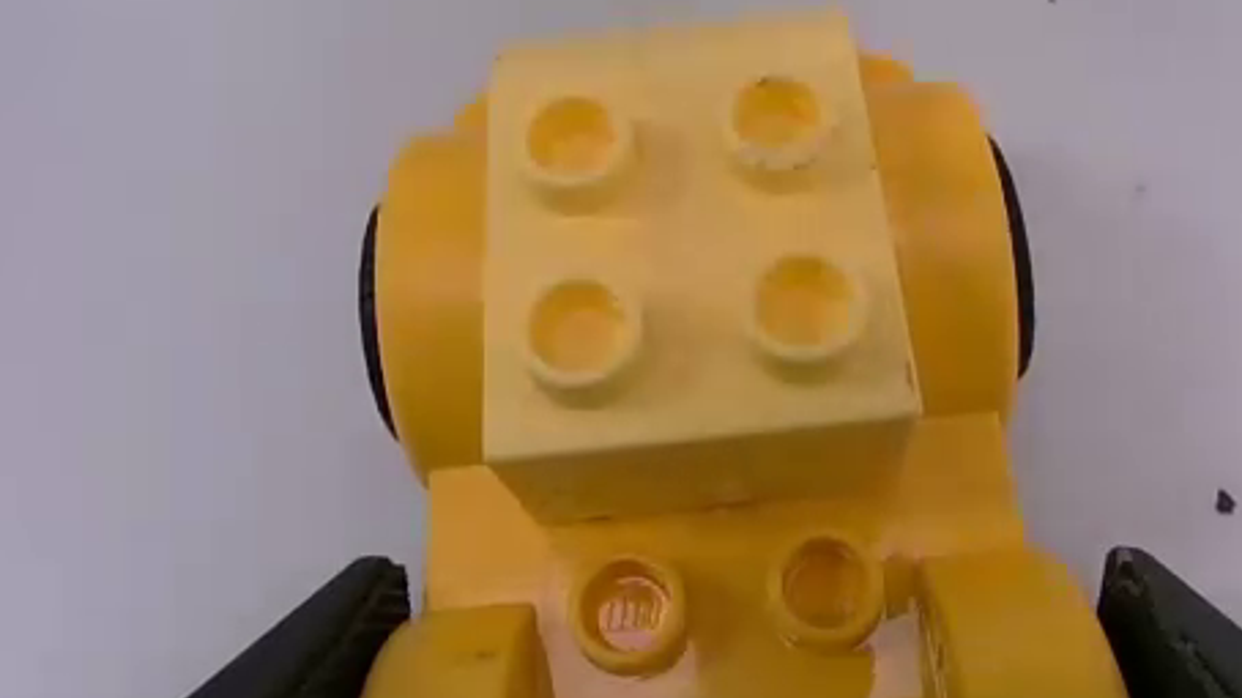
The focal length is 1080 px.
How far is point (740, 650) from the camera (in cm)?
8.2
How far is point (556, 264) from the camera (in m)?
0.08
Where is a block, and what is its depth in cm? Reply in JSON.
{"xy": [698, 329], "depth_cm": 7.6}
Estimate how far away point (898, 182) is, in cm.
9.2
